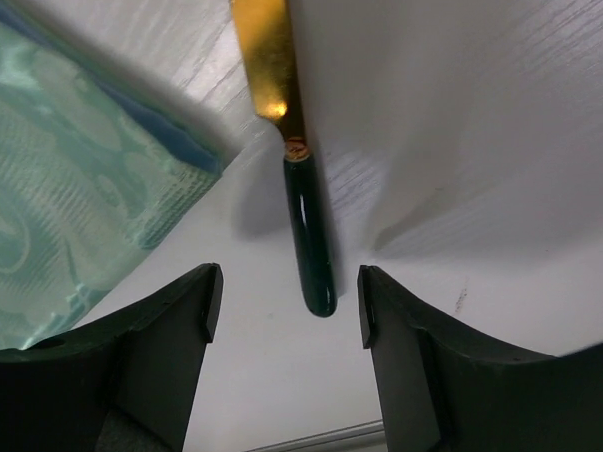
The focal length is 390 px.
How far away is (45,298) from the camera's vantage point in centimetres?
20.7

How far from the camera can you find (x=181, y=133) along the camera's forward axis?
12.9cm

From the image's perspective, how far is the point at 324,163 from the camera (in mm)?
132

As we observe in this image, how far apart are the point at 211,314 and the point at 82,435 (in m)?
0.08

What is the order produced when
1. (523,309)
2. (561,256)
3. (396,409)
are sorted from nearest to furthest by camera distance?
1. (396,409)
2. (561,256)
3. (523,309)

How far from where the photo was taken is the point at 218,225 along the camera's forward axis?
0.16 meters

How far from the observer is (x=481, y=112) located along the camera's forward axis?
11.1 centimetres

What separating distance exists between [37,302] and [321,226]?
0.17 m

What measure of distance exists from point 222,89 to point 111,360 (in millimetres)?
83

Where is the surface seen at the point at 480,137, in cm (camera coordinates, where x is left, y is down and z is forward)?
(-5.4, -2.7, 11.6)

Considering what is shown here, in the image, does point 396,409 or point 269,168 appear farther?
point 269,168

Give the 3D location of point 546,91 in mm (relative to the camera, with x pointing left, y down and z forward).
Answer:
(-66, -36, 104)

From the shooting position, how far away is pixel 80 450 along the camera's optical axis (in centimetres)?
6.7

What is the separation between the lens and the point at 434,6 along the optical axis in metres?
0.10

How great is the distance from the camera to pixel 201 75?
0.12 meters

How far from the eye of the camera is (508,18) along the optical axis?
0.311 ft

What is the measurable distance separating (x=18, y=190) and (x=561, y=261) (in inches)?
8.62

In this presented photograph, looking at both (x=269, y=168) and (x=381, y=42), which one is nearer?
(x=381, y=42)

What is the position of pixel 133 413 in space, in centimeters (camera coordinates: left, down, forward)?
(3.5, 3.9, 8.1)

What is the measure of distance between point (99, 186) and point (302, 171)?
3.28 inches

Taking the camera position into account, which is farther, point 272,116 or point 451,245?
point 451,245

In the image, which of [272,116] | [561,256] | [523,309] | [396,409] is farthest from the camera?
[523,309]

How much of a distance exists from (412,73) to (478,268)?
0.272 feet
